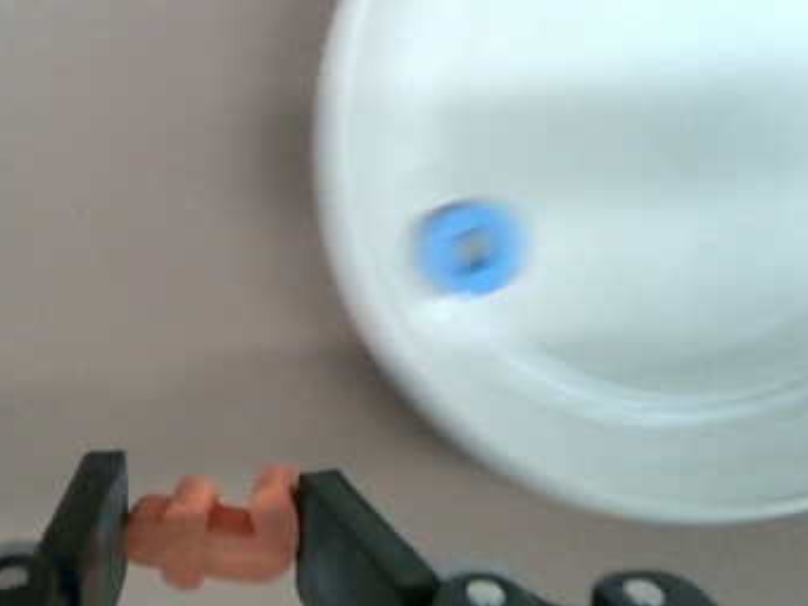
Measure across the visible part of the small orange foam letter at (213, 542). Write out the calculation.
Real span ≈ 1.6 cm
Endpoints: (207, 479), (218, 580)
Span in pixels = √((218 − 207)² + (580 − 479)²) = 102 px
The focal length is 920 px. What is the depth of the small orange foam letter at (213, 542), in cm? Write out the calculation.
Depth = focal length × real span / span in pixels = 920 × 1.6 / 102 = 14.4 cm
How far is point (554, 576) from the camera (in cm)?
26.7
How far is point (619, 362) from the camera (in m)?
0.248
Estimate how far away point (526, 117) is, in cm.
23.5
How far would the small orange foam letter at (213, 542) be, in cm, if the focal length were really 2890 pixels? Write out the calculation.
Depth = focal length × real span / span in pixels = 2890 × 1.6 / 102 = 45.3 cm
